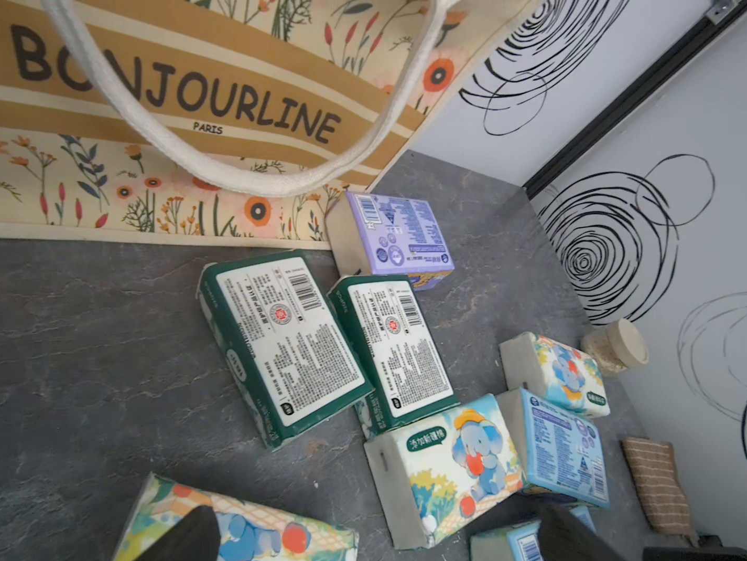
Query: For the purple pack to reach the cream loop handle, which depth direction relative to the camera is needed: farther or closer?
Result: Closer
Query: In terms of the image's left and right, which way does the cream loop handle go to reach the purple pack?
Result: Right
